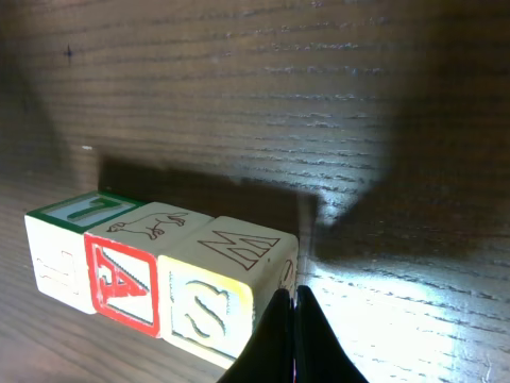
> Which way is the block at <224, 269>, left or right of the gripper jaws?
Left, no doubt.
